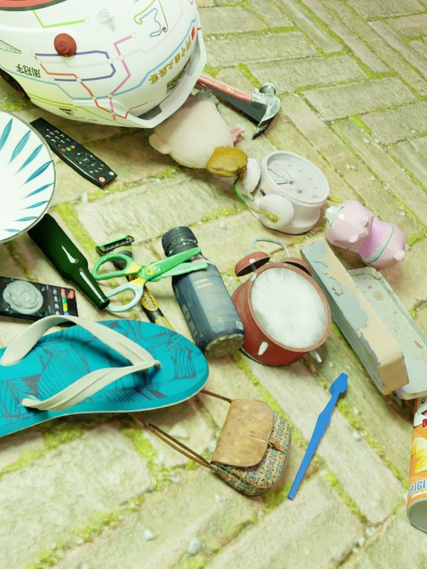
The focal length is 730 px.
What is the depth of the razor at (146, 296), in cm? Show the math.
Edge pixels: (126, 235), (166, 327)
Real size across the view ≈ 11.0 cm
Apparent size = √((166 − 126)² + (327 − 235)²) = 100 px
Distance from the camera = focal length × real size / apparent size = 730 × 11.0 / 100 = 80.3 cm
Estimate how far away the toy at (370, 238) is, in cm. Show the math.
Edge pixels: (325, 211), (404, 258)
Real size across the view ≈ 12.0 cm
Apparent size = √((404 − 325)² + (258 − 211)²) = 92 px
Distance from the camera = focal length × real size / apparent size = 730 × 12.0 / 92 = 95.2 cm
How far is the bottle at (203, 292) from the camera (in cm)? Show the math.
Edge pixels: (172, 228), (228, 355)
Real size across the view ≈ 15.5 cm
Apparent size = √((228 − 172)² + (355 − 228)²) = 139 px
Distance from the camera = focal length × real size / apparent size = 730 × 15.5 / 139 = 81.4 cm
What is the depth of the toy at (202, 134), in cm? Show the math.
Edge pixels: (158, 152), (217, 99)
Real size across the view ≈ 10.6 cm
Apparent size = √((217 − 158)² + (152 − 99)²) = 79 px
Distance from the camera = focal length × real size / apparent size = 730 × 10.6 / 79 = 97.9 cm
